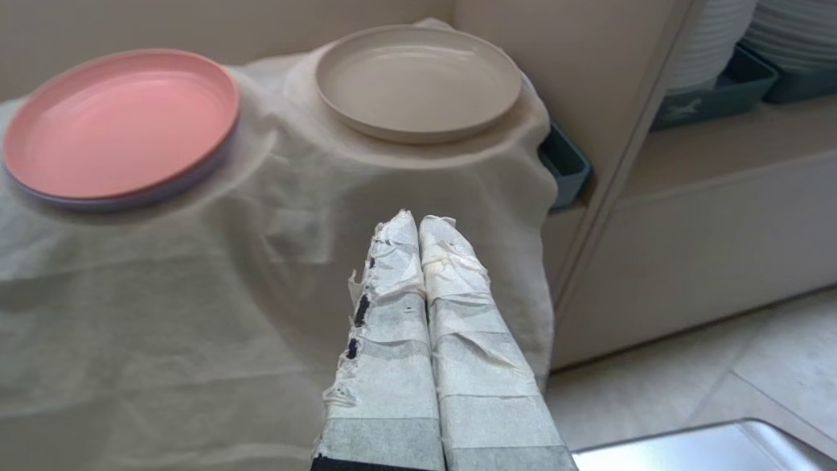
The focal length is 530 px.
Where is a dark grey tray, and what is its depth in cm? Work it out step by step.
Pixel: (565, 163)
Edges: (555, 122), (575, 200)
Span in the image = √((575 - 555)² + (200 - 122)²) = 81 px
Real span ≈ 8.5 cm
Depth = focal length · real span / span in the image = 530 · 8.5 / 81 = 55.6 cm
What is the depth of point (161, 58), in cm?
51.6
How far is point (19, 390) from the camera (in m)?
0.399
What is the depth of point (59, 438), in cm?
41.3
